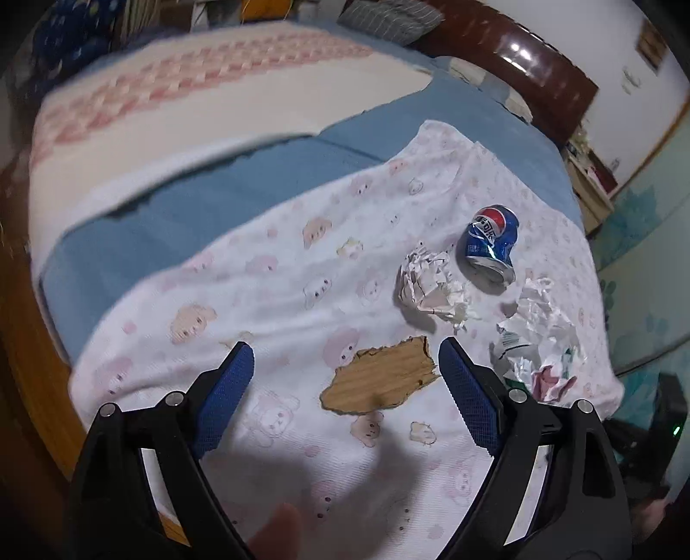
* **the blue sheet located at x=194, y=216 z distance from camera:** 20.9 centimetres.
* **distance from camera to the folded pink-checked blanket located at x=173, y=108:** 29.8 centimetres.
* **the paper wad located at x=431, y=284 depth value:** 21.6 centimetres.
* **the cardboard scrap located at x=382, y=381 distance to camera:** 17.3 centimetres.
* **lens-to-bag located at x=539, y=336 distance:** 20.7 centimetres.
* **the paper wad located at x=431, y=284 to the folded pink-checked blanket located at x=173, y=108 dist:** 45.8 centimetres.
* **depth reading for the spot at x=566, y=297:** 33.1 centimetres.
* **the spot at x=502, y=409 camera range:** 6.1 centimetres.
